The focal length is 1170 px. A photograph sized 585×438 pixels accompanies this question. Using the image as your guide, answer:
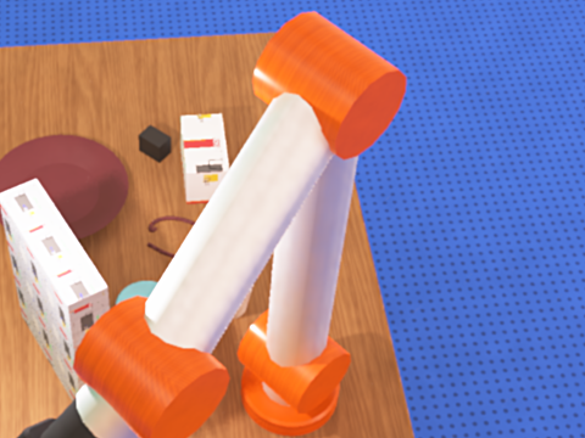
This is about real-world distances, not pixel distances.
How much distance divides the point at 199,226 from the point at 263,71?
167 millimetres

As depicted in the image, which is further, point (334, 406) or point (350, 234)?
point (350, 234)

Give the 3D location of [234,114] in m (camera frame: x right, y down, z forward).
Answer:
(-0.098, -0.176, 1.982)

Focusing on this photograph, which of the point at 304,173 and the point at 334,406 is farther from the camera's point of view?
the point at 334,406

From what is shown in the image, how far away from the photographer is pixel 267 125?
113.6 centimetres

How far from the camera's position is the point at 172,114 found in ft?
6.468

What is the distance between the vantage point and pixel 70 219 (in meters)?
1.812

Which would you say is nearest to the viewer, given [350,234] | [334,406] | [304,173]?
[304,173]

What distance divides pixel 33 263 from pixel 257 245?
45.1 cm

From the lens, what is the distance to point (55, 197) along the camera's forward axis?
1837 millimetres

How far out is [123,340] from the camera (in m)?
1.092

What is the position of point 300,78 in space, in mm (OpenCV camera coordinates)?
(8, -135, 1129)

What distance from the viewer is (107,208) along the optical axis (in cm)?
182.0

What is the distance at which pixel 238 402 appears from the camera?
1.638 metres

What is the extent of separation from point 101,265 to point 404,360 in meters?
1.013

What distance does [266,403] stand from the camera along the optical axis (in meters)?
1.601

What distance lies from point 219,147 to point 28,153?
0.317 meters

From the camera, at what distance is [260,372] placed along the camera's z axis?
1.554 metres

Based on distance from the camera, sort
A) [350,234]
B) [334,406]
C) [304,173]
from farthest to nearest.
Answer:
[350,234] → [334,406] → [304,173]

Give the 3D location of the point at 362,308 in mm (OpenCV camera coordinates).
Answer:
(104, 133, 1753)

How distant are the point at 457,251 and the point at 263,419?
1.291 meters

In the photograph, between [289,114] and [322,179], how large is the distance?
117 millimetres
